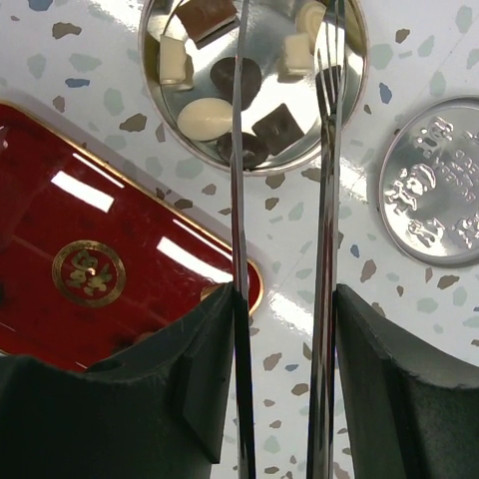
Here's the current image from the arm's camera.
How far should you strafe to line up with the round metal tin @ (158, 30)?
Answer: Left by 8.1 centimeters.
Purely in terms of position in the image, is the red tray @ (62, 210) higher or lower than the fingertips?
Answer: Higher.
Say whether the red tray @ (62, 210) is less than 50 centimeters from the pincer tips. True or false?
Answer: True.
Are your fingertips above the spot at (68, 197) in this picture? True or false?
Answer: False.
